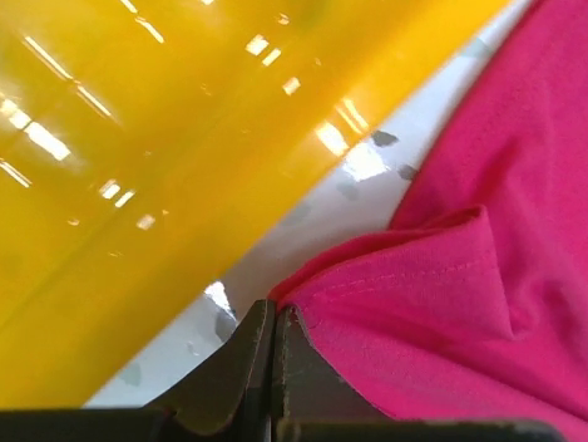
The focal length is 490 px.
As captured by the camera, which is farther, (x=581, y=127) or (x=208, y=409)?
(x=581, y=127)

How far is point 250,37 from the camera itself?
0.14m

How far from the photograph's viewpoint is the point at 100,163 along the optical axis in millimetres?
142

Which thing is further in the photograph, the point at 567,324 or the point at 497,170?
the point at 567,324

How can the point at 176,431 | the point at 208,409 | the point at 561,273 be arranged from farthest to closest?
the point at 561,273 → the point at 208,409 → the point at 176,431

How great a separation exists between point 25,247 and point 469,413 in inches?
6.86

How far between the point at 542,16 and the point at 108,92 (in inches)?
5.53

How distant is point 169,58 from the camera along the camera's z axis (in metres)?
0.14

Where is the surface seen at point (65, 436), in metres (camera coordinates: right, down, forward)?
(-0.015, 0.014, 0.032)

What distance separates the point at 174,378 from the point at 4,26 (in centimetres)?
11.9

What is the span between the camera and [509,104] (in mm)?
167

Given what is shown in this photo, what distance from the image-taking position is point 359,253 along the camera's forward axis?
17.0cm

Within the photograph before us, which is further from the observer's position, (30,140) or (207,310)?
(207,310)

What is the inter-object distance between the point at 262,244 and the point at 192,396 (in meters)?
0.09

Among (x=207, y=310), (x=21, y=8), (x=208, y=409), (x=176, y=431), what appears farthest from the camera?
(x=207, y=310)

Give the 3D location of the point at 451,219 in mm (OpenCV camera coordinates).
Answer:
(56, -1, 173)

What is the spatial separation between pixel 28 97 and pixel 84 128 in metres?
0.02

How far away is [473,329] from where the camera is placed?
183 millimetres

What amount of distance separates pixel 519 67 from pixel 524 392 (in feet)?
0.44

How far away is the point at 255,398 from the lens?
0.08m

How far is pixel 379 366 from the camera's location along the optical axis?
0.587 feet

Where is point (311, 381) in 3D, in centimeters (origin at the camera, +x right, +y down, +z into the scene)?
(0.3, 2.9, 8.6)

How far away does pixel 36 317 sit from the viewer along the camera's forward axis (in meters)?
0.14
